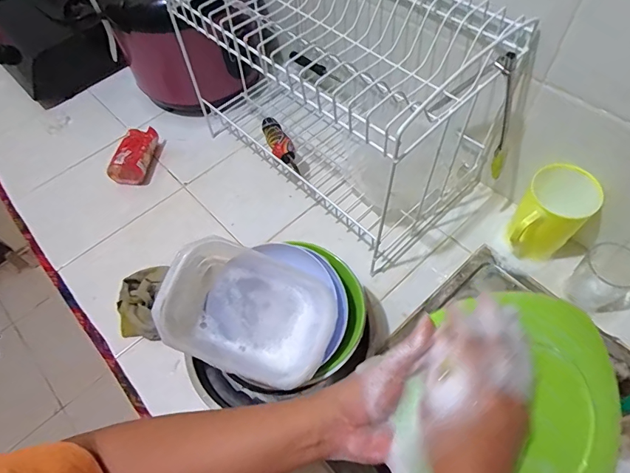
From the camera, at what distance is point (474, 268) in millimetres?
656

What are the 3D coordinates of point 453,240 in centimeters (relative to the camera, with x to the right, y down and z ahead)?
(22.0, 0.6, 67.9)

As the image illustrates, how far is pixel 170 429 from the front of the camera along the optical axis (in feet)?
1.232

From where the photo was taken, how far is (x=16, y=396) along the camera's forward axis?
1370mm

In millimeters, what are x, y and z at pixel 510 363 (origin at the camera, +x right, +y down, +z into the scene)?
(150, 97, 327)

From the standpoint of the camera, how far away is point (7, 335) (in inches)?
56.03

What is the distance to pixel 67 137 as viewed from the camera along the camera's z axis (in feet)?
2.978

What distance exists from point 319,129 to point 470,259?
37.1 centimetres

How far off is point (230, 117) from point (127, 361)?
475 mm

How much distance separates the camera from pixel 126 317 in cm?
62.8

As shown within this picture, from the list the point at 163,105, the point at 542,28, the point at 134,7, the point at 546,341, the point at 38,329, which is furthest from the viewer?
the point at 38,329

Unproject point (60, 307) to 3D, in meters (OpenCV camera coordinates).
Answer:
(-0.859, 0.241, 1.446)

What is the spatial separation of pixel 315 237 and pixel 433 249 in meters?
0.187

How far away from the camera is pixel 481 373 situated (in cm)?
30.9

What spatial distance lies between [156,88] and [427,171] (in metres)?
0.628

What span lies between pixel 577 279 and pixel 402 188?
0.278 meters

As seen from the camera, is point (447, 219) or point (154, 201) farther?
point (154, 201)

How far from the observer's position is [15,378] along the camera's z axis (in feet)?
4.572

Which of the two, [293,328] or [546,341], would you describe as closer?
[546,341]

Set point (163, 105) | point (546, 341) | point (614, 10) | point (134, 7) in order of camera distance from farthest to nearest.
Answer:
point (163, 105)
point (134, 7)
point (614, 10)
point (546, 341)

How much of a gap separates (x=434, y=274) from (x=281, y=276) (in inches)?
10.35

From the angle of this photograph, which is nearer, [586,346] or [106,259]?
[586,346]

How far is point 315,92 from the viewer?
0.878m
